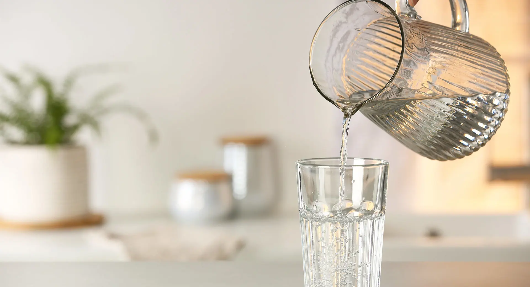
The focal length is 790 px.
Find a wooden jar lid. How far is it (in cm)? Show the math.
Location: (205, 176)
Edges: (177, 175), (230, 176)
Size in the image = sqrt((230 - 177)**2 + (176 - 175)**2) = 53 px
True size ~ 10.1 cm
Depth = focal length * true size / size in the image = 790 * 10.1 / 53 = 150.5 cm
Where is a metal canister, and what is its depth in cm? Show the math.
Location: (251, 173)
Edges: (243, 137), (259, 214)
Size in the image = sqrt((259 - 243)**2 + (214 - 137)**2) = 79 px
True size ~ 15.8 cm
Depth = focal length * true size / size in the image = 790 * 15.8 / 79 = 158.0 cm
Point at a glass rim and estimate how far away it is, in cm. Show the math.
Location: (336, 165)
Edges: (296, 162), (388, 162)
Size in the image = 388 - 296 = 92 px
True size ~ 8.9 cm
Depth = focal length * true size / size in the image = 790 * 8.9 / 92 = 76.4 cm
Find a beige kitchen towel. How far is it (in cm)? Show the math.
Location: (179, 243)
Edges: (105, 235), (244, 244)
Size in the image = sqrt((244 - 105)**2 + (244 - 235)**2) = 139 px
True size ~ 23.7 cm
Depth = focal length * true size / size in the image = 790 * 23.7 / 139 = 134.7 cm
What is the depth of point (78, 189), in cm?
148.3
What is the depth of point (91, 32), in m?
1.625
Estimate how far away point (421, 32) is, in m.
0.799
